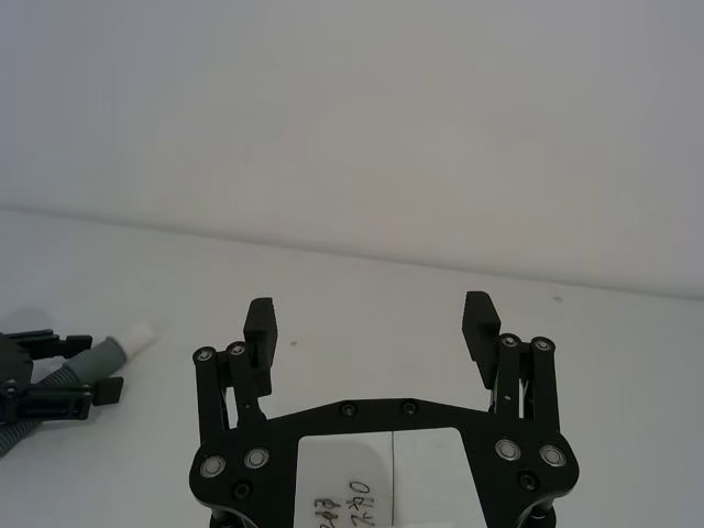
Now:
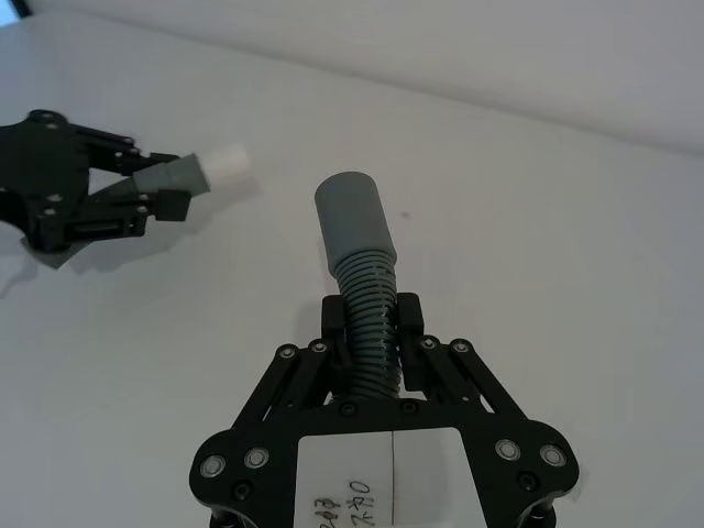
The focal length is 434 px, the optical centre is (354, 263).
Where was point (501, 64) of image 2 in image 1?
[362, 240]
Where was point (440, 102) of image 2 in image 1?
[321, 269]
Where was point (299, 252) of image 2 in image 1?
hidden
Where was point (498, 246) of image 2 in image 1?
[366, 370]
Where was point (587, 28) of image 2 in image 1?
[413, 217]
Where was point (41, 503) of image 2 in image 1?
out of view
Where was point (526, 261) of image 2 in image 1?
[386, 378]
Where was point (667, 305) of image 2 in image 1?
[483, 398]
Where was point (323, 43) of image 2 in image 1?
[230, 228]
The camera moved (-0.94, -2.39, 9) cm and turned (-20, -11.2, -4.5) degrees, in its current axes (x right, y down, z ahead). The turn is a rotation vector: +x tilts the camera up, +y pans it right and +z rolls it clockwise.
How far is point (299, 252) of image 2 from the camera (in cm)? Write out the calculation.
Match in image 1: hidden, so can't triangulate
Depth ≈ 25.5 cm
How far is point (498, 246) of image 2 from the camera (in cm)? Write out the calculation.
Match in image 1: (366, 370)
Lens distortion: small
Corrected for the turn = (366, 370) rotated by (20, 11.2, 4.5) degrees = (449, 221)
Parallax in x = 449 − 498 = -49 px
Pixels from centre = 449 − 354 = 95 px
Depth = (focal length × move right − pixels from centre × move ahead) / parallax = (434 × (-0.94) − 95 × 9) / (-49) = (-407.96 − 855) / (-49) = -1262.96 / (-49) = 25.8 cm
